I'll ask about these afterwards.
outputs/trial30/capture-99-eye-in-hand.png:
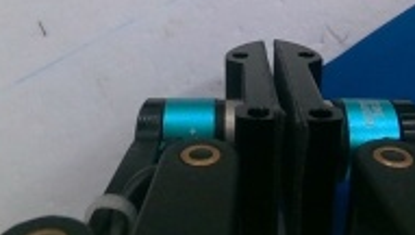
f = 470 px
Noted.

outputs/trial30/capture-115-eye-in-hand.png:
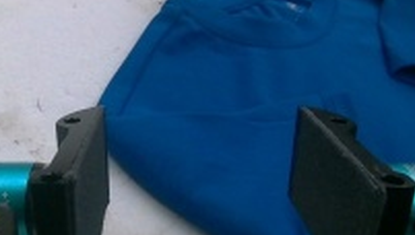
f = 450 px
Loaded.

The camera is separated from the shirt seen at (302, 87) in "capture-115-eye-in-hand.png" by 23.3 cm.
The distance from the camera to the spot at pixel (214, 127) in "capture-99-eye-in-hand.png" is 8.7 cm.
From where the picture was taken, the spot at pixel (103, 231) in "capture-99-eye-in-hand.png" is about 6.8 cm away.
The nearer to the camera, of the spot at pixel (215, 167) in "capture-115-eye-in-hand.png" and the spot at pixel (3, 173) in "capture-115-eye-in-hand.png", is the spot at pixel (3, 173) in "capture-115-eye-in-hand.png".
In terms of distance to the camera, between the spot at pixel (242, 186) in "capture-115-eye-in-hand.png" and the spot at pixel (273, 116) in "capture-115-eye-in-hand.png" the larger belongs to the spot at pixel (273, 116) in "capture-115-eye-in-hand.png".
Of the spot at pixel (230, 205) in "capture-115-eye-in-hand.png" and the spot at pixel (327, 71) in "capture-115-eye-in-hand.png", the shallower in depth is the spot at pixel (230, 205) in "capture-115-eye-in-hand.png".
